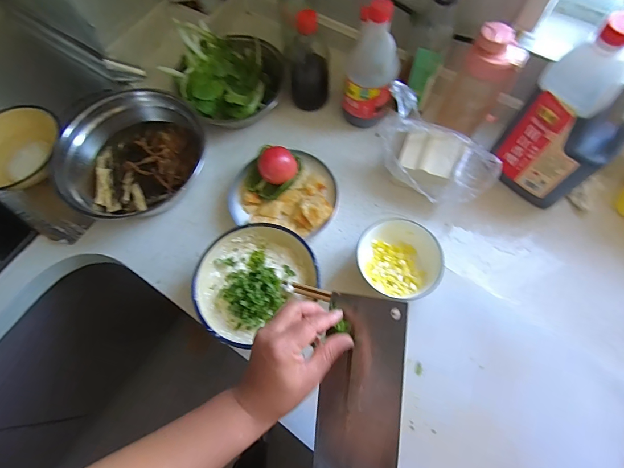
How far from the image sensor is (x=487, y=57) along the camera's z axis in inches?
20.42

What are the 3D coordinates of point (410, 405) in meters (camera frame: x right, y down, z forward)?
(0.134, 0.235, 0.499)

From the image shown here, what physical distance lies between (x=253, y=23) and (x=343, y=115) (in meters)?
0.35

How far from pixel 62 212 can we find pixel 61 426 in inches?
28.66

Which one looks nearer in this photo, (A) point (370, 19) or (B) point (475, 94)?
(A) point (370, 19)

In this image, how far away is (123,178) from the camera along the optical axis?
24.62 inches

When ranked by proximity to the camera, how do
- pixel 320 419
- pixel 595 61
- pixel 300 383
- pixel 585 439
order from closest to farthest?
pixel 300 383 < pixel 320 419 < pixel 595 61 < pixel 585 439

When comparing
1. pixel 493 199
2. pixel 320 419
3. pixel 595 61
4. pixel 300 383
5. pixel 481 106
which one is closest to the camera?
pixel 300 383

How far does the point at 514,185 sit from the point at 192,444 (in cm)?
60.8

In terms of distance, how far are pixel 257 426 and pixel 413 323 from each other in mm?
280

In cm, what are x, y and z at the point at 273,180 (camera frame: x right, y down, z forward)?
(-6.4, -8.8, 58.2)

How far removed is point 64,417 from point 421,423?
1.01 metres

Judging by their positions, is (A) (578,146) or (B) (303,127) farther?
(B) (303,127)

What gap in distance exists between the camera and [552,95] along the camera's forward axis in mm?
473

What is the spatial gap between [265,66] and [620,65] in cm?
54.3

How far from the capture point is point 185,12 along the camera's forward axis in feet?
2.53

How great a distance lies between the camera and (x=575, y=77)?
459mm

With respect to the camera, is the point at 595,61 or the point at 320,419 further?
the point at 595,61

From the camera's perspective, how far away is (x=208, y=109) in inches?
25.46

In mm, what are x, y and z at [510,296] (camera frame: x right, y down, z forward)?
(307, 96, 564)

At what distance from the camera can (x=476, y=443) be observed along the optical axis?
488 millimetres

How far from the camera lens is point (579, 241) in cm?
60.9

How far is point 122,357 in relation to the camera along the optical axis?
3.712 feet
